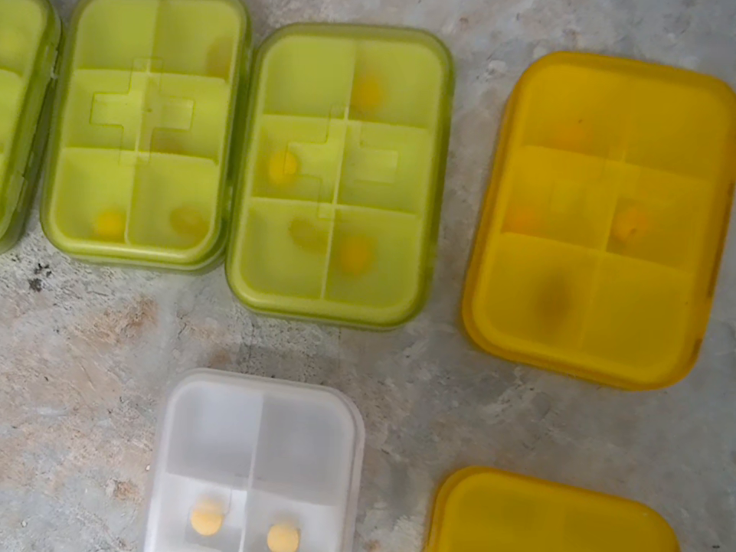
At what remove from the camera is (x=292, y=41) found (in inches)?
7.79

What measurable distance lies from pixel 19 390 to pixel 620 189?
22.5 centimetres

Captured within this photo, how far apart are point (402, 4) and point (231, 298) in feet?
0.43

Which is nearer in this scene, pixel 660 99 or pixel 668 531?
pixel 668 531

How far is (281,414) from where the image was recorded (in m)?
0.17

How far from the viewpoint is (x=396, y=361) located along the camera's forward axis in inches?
7.77

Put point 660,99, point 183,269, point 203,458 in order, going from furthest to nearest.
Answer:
point 660,99 → point 183,269 → point 203,458

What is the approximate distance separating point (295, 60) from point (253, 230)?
6.0 cm

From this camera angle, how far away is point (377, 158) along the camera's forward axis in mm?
190

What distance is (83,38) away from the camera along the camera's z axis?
0.19 metres

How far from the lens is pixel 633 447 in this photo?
0.20 meters

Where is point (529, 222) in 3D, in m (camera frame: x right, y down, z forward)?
(0.050, -0.015, 0.192)

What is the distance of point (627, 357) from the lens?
0.19 m

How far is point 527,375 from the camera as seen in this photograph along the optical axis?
0.663 feet

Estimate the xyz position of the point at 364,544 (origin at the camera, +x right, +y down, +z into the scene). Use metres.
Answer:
(-0.002, 0.091, 0.181)

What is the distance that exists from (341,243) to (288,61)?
0.07 m

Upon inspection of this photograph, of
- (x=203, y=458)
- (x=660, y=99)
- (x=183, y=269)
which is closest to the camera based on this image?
(x=203, y=458)

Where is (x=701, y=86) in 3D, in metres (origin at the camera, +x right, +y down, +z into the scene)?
(0.103, -0.054, 0.207)

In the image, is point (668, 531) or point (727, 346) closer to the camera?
point (668, 531)

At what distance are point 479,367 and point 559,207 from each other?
5.6 cm

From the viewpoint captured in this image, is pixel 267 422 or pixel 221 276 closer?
pixel 267 422

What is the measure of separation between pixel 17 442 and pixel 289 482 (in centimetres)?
11.0

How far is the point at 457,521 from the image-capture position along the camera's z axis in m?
0.17
